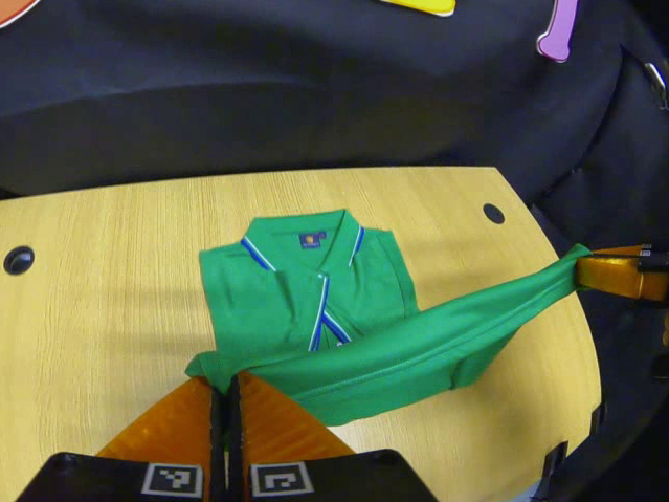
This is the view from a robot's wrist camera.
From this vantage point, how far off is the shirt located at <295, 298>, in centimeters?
Roughly 38.7 centimeters from the viewpoint.
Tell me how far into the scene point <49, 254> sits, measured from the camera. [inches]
About 12.9 inches from the camera.
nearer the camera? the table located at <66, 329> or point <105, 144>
It's the table located at <66, 329>.
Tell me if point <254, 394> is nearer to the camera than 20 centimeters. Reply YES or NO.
YES
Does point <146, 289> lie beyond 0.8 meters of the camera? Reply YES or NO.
NO
